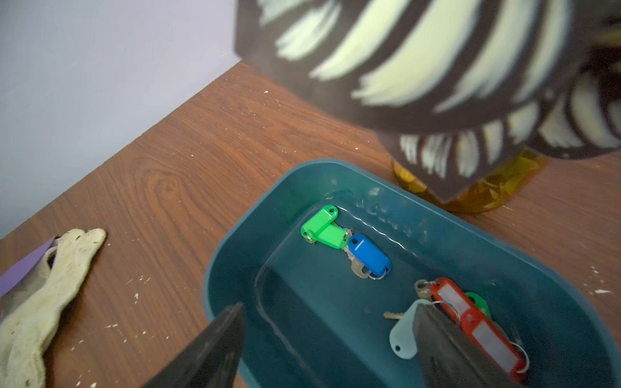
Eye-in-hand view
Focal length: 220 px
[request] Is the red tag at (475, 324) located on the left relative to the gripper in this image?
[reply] no
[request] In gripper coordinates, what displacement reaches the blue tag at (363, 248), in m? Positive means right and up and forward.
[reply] [+0.045, -0.058, +0.114]
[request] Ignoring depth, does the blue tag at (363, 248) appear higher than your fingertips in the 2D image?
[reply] yes
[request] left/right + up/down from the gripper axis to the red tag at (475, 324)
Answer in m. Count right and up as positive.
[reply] [+0.124, -0.077]
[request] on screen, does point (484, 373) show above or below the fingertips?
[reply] below
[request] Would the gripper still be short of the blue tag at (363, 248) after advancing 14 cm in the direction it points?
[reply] no
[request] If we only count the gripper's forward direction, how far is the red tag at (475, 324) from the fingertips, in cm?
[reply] 5.1
